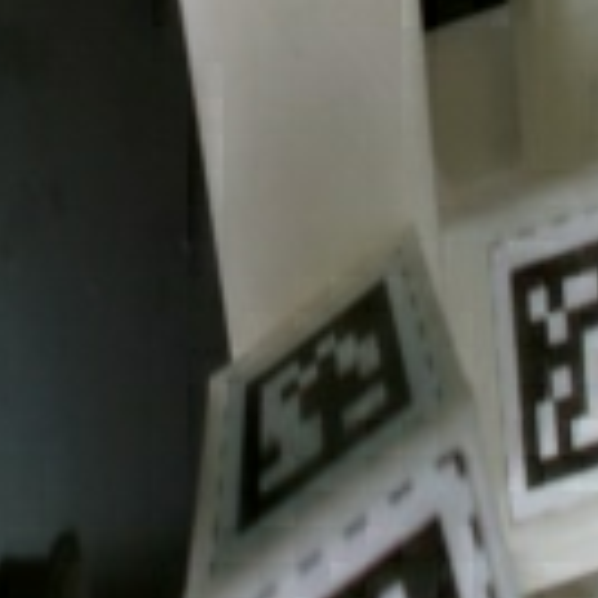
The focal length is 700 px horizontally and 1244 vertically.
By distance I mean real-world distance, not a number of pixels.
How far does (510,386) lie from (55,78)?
5.26 inches

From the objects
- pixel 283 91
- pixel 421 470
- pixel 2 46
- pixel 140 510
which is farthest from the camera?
pixel 140 510

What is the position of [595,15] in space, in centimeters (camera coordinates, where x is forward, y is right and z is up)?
(16.0, 6.9, 3.7)

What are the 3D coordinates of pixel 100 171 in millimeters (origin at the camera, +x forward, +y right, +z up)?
(194, -54, 20)

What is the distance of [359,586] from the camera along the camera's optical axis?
0.07 m

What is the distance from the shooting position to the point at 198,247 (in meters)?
0.20

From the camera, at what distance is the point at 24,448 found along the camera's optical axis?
0.21m

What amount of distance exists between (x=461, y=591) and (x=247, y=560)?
0.073 ft

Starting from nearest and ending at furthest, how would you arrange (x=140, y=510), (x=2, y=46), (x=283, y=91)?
1. (x=283, y=91)
2. (x=2, y=46)
3. (x=140, y=510)

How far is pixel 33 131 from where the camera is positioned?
192mm

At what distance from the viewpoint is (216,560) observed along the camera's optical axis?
0.08 m

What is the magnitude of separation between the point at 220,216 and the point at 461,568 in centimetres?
4.3

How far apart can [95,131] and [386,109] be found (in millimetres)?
118

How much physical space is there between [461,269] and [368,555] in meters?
0.04

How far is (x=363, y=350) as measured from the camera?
8.5cm

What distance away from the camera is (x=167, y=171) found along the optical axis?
7.65 inches

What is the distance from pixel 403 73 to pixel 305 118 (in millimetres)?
14

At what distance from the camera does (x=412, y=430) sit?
7.1 cm

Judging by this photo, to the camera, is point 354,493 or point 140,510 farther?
point 140,510

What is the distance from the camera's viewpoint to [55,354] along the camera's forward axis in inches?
8.01

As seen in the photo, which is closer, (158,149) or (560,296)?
(560,296)

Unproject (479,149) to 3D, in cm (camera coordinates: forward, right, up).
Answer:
(19.3, 5.0, 2.3)

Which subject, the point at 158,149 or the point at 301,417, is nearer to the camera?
the point at 301,417
